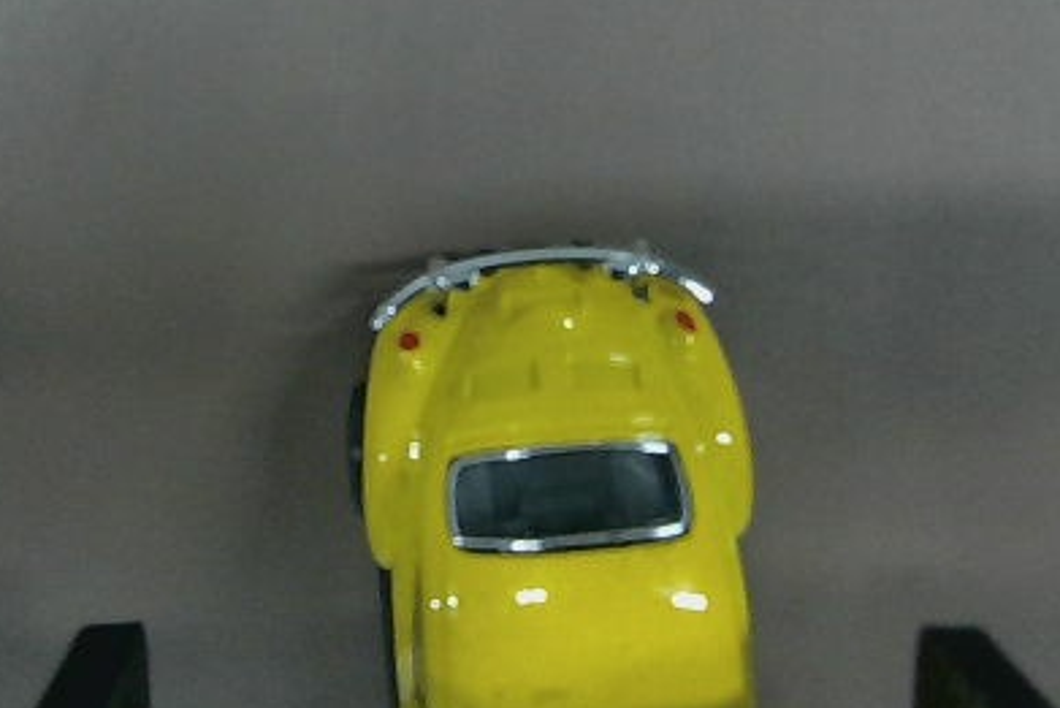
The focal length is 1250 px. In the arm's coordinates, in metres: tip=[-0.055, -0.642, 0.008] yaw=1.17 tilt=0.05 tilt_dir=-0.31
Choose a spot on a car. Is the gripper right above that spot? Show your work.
Car: at (551, 457)
Going straight down, the gripper lands at: (519, 656)
Error right in the image ≈ 0.002 m
Error up in the image ≈ 0.033 m
Image right, in the arm's axes = (cos(yaw), sin(yaw)) = (cos(1.17), sin(1.17)) = (0.390, 0.921)
Image up, in the arm's axes = (-sin(yaw), cos(yaw)) = (-0.921, 0.390)
Move = error right * image right + error up * image up = 0.002 * (0.390, 0.921) + 0.033 * (-0.921, 0.390) = (-0.030, 0.015) m
Goal = tip + move = (-0.055, -0.642) + (-0.030, 0.015) = (-0.085, -0.627) m
Distance to move = sqrt((-0.030)^2 + 0.015^2) = 0.034 m
Lined up (within 0.02 m)? 0.034 >= 0.02, so no
